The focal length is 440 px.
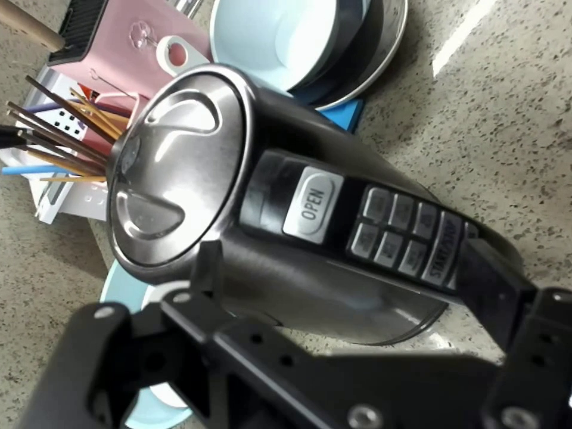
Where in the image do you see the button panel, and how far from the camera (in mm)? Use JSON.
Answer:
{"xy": [401, 239], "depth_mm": 178}

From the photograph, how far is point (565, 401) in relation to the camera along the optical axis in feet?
0.248

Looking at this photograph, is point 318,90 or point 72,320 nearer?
point 72,320

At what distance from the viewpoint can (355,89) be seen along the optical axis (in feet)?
1.435

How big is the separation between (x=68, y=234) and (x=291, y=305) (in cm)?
57.8

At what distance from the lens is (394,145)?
430mm

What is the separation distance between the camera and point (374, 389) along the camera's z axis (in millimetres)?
86

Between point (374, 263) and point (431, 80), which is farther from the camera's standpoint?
point (431, 80)

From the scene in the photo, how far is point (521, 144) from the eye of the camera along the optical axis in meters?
0.361

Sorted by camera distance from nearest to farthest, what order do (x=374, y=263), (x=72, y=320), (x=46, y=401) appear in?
(x=46, y=401) → (x=72, y=320) → (x=374, y=263)

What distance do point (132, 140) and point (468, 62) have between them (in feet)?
1.039

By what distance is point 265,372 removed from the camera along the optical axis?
3.22 inches

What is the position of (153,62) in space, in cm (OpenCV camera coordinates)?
(-12.9, -14.7, 41.6)

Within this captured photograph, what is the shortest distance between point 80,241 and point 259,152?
59.4 centimetres

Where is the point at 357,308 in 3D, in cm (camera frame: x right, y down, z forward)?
(3.7, 4.9, 23.2)

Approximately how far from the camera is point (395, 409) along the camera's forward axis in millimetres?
73

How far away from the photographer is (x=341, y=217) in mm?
176

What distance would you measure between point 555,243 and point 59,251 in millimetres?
610
